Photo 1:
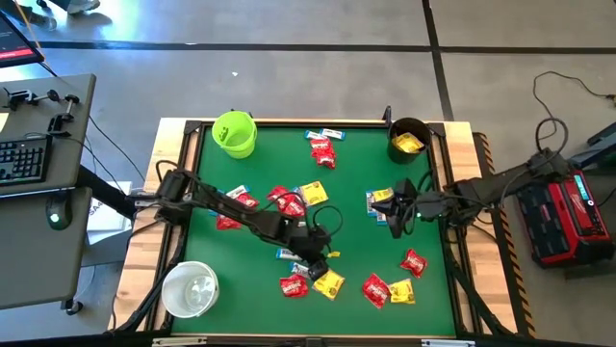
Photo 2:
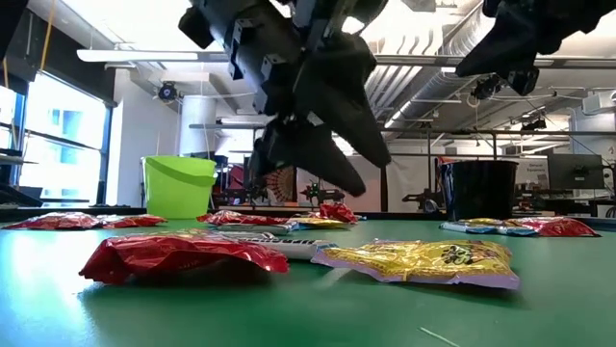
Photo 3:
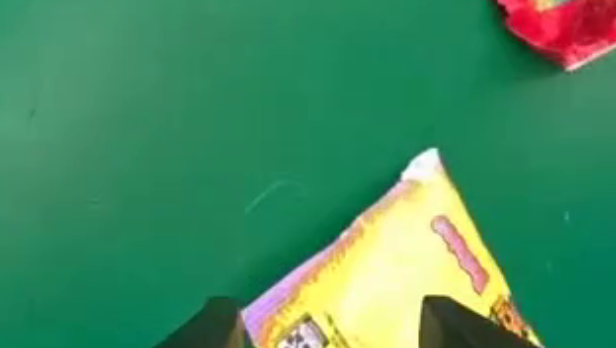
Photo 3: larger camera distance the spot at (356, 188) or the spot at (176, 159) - The spot at (356, 188).
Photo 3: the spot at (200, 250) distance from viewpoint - 15 cm.
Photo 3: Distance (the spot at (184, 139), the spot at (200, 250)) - 3 cm.
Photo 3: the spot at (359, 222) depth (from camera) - 17 cm.
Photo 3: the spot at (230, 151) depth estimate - 16 cm.
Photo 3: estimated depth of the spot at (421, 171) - 18 cm.
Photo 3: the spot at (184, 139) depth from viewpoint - 15 cm.
